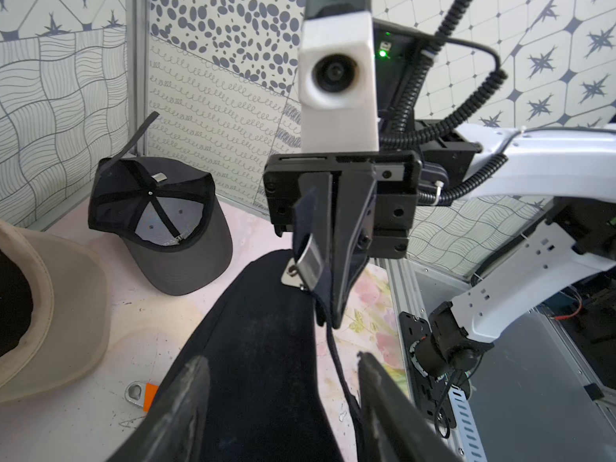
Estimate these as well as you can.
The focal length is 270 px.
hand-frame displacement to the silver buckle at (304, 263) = Right by 0.9 centimetres, then up by 2.1 centimetres, then forward by 3.2 centimetres.
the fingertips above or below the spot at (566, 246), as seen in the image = Below.
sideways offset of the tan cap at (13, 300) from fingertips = Left by 34.8 centimetres.
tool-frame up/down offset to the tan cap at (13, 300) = Down by 15.4 centimetres.
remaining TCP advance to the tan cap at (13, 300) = 19.9 centimetres.
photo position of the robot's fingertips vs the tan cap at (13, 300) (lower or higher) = Lower.
